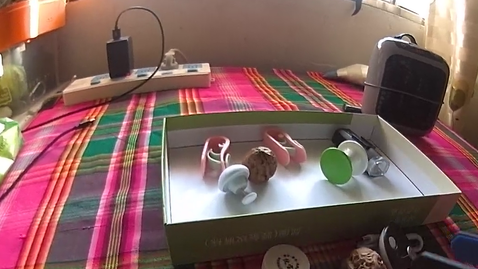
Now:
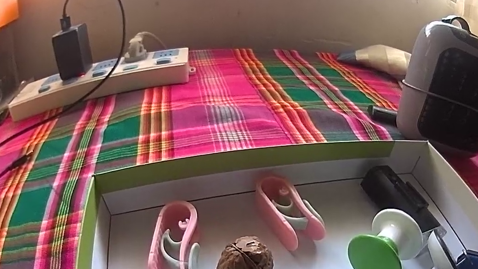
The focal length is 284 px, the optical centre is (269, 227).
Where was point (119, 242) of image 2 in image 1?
[175, 160]
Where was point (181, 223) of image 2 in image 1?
[220, 145]
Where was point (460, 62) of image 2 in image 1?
[403, 64]
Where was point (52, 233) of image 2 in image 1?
[123, 158]
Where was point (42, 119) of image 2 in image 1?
[93, 104]
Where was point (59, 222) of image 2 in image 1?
[128, 153]
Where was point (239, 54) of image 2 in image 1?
[246, 71]
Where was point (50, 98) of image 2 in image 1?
[101, 89]
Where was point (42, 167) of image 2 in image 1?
[105, 128]
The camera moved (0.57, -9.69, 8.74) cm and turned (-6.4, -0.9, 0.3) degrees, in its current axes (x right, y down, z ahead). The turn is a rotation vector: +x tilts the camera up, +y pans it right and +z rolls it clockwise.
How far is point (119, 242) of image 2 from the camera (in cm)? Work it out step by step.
Match in image 1: (175, 160)
Lens distortion: too large to triangulate
Estimated depth ≈ 15.0 cm
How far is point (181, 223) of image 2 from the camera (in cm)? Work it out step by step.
Match in image 1: (220, 145)
Lens distortion: small
Corrected for the turn = (220, 145) rotated by (6.4, 0.9, -0.3) degrees = (222, 110)
Parallax in y = 110 − 223 = -113 px
Pixels from centre = 110 − 227 = -117 px
Depth = (focal length × move down − pixels from centre × move ahead) ÷ parallax = (284 × (-9.69) − (-117) × 8.74) ÷ (-113) = (-2751.96 − (-1022.58)) ÷ (-113) = -1729.38 ÷ (-113) = 15.3 cm
